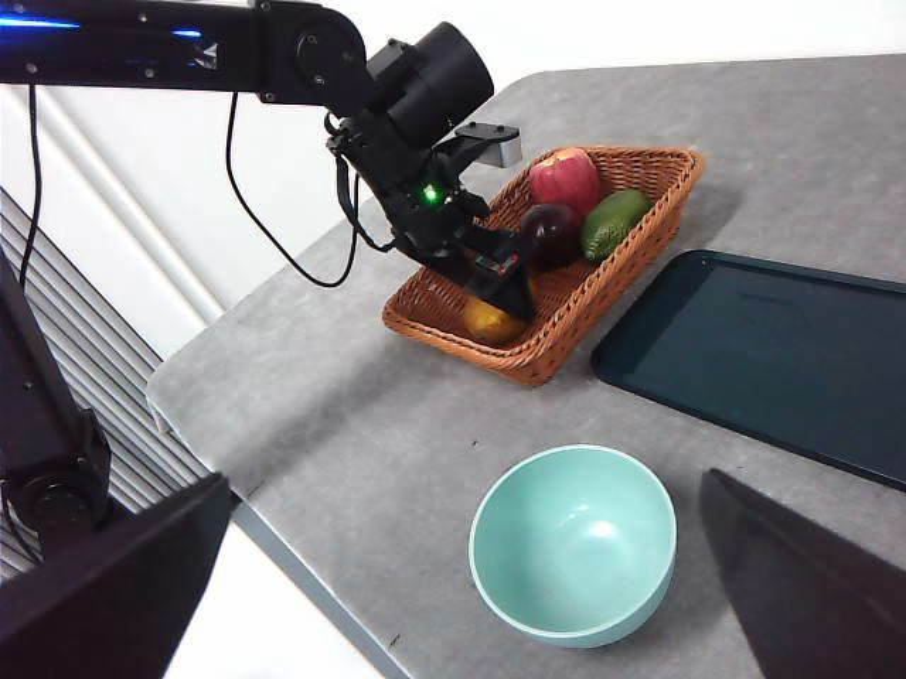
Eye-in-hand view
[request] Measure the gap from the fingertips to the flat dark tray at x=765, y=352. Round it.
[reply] 41 centimetres.
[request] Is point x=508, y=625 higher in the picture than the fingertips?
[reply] No.
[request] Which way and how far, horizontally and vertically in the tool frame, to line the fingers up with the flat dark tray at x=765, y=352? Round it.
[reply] Right by 22 centimetres / down by 11 centimetres.
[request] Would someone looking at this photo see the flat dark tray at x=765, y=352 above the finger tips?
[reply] Yes.
